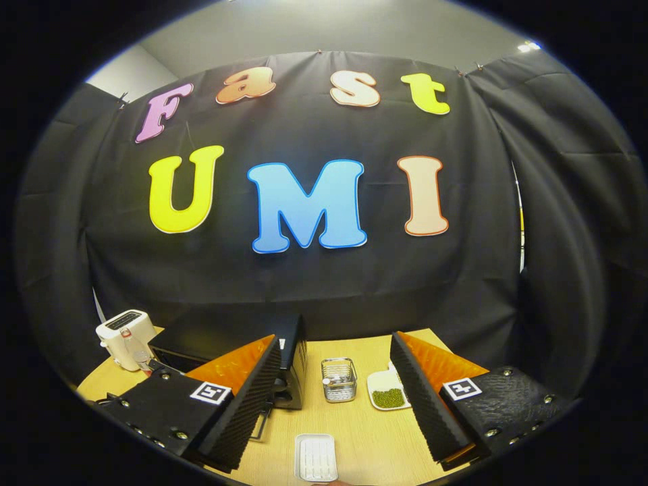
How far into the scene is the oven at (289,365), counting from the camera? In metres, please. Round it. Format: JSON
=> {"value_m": 0.31}
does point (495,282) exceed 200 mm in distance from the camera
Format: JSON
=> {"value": true}
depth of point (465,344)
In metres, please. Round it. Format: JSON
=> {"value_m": 0.58}
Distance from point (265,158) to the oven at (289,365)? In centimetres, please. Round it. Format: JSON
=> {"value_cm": 61}
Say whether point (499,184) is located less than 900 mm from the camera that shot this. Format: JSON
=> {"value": true}
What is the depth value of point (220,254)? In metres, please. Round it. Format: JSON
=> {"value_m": 0.61}
